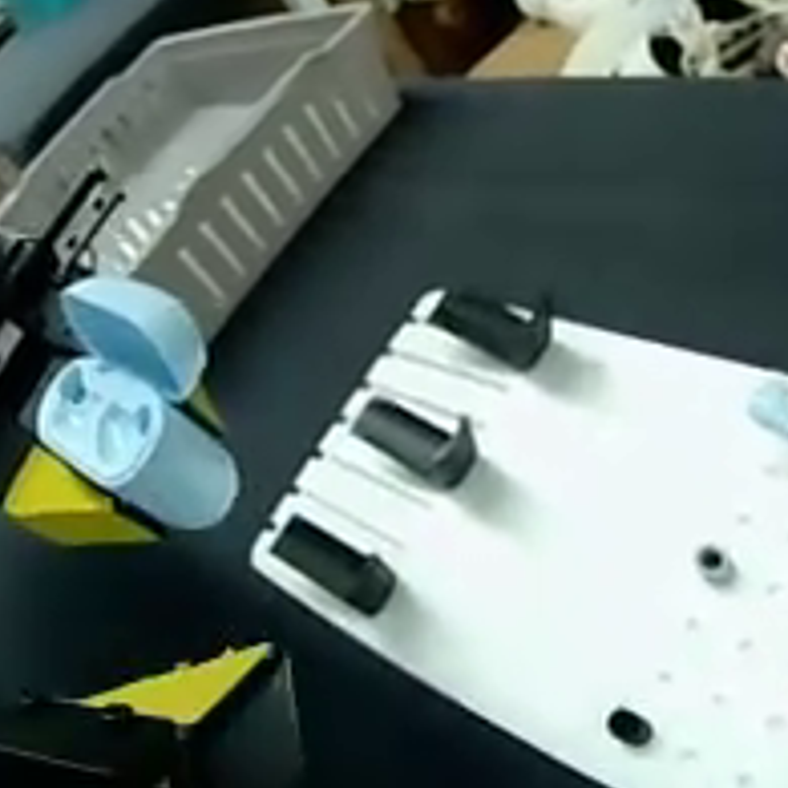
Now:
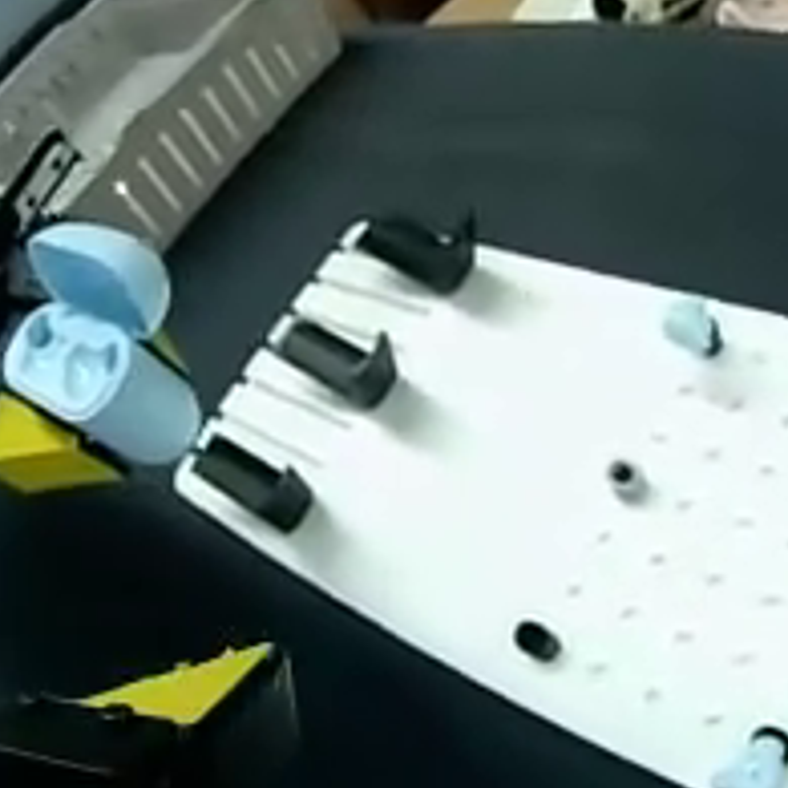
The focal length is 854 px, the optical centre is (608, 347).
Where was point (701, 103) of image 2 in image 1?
[772, 166]
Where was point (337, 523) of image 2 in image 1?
[420, 604]
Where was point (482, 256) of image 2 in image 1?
[559, 330]
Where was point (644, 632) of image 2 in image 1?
[735, 717]
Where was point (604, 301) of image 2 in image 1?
[685, 379]
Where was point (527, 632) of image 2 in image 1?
[620, 719]
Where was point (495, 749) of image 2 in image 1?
out of view
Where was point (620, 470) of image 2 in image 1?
[708, 556]
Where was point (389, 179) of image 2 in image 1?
[457, 246]
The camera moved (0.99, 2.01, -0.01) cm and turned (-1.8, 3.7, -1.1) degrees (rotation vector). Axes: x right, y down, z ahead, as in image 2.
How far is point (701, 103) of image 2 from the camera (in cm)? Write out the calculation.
Same point in image 1: (772, 166)
Lens distortion: too large to triangulate
Estimated depth ≈ 39.9 cm
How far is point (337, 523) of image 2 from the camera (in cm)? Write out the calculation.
Same point in image 1: (420, 604)
Lens distortion: too large to triangulate
Estimated depth ≈ 30.8 cm
